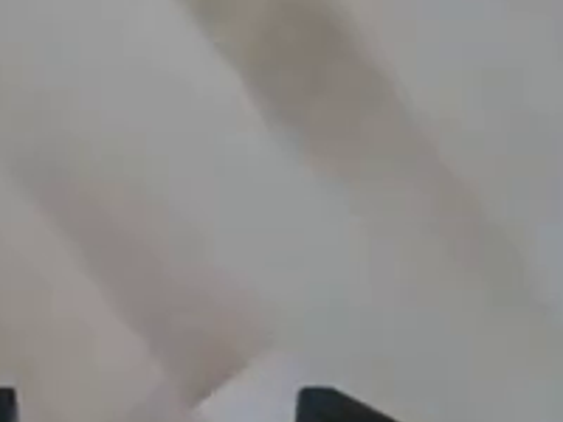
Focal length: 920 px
The distance from the camera to the spot at (x=406, y=156) is 38.0 cm.
Along the camera's viewing axis, the spot at (x=451, y=257) is 38.3 cm out.
The distance between the lens and the spot at (x=541, y=66) is 39.3 cm.
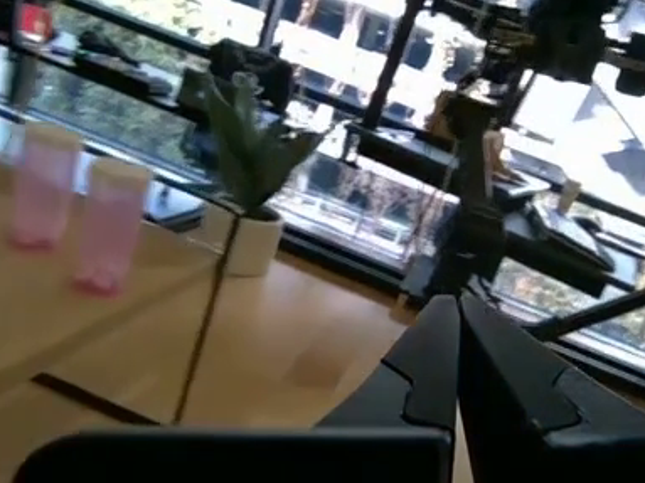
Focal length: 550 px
The distance from the camera to the spot at (x=327, y=17) is 309.2 cm.
Along the camera's viewing axis, the spot at (x=275, y=7) is 313.6 cm out.
The distance between the lens and the spot at (x=637, y=128) is 238.8 cm.
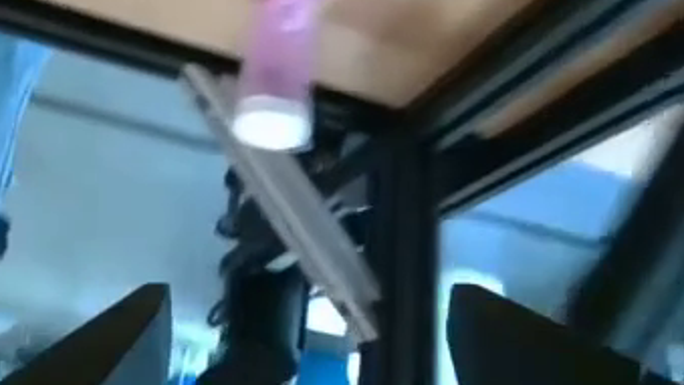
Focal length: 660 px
The distance from the camera to the spot at (x=380, y=287) is 30.0 cm.
Along the camera's viewing axis, the spot at (x=342, y=121) is 32.8 cm out.
The distance between the lens and the spot at (x=259, y=71) is 22.8 cm.
